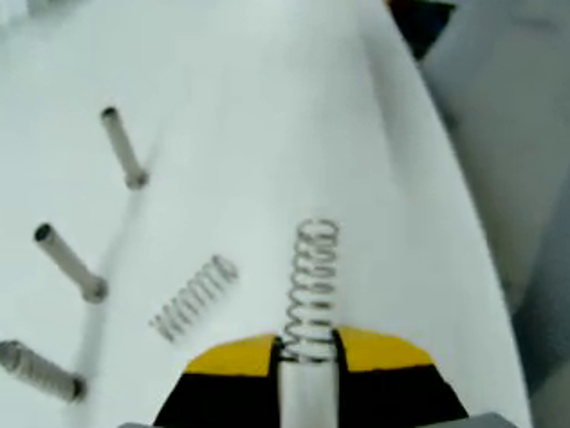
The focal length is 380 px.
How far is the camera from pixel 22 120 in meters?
0.291

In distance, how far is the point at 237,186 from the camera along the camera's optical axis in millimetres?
238

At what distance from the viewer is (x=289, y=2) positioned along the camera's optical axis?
1.308 ft

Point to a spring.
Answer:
(311,282)

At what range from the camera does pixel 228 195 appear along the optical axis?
23.3 cm

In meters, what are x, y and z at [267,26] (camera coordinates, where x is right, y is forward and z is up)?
(-0.019, 0.364, 0.194)

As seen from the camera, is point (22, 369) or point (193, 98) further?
point (193, 98)

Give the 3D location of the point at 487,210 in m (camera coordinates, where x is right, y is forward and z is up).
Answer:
(0.140, 0.239, -0.001)

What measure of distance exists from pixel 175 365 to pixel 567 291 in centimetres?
21.5

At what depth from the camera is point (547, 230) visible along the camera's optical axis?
197 millimetres

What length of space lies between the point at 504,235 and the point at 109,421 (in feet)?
0.835

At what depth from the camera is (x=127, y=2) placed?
17.08 inches

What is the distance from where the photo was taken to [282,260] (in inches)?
8.11

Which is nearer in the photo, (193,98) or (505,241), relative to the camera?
(505,241)

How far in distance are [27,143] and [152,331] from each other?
0.210 m

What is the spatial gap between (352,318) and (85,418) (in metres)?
0.144

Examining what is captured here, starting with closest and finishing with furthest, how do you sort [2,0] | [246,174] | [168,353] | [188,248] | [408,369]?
1. [408,369]
2. [168,353]
3. [188,248]
4. [246,174]
5. [2,0]

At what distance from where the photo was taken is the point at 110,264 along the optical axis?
0.206 m
